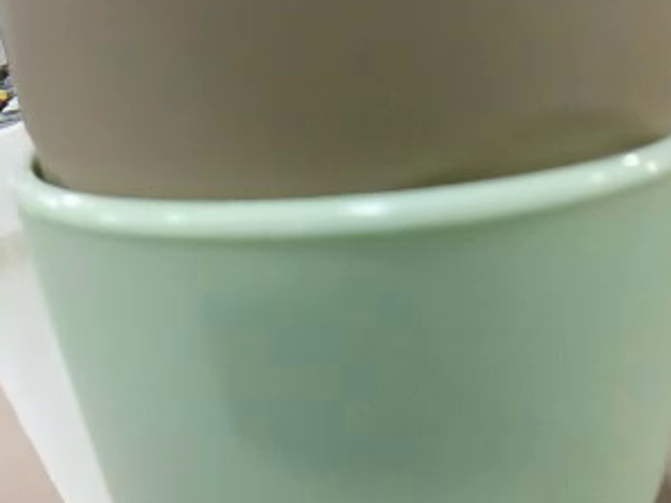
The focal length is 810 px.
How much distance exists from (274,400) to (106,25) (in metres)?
0.035

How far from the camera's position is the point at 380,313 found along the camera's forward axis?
64 millimetres

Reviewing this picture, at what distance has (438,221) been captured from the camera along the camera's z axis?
61mm

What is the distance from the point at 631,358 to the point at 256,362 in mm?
35

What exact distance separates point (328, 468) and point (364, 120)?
0.102 ft

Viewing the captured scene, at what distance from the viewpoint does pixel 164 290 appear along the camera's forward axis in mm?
67

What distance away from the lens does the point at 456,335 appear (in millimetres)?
65

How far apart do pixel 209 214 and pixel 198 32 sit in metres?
0.014

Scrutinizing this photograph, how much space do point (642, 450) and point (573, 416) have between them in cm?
1.5

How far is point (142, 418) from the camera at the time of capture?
0.249ft

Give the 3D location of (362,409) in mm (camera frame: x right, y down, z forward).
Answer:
(2, 13, 68)

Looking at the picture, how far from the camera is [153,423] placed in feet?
0.246

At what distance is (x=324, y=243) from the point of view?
0.202 feet

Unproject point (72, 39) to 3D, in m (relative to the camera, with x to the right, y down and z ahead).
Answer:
(-0.022, -0.018, 0.065)

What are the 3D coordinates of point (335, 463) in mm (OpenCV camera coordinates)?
(0, 19, 70)

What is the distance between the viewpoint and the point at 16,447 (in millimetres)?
447

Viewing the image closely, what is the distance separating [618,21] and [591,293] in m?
0.023

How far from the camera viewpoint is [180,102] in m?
0.063
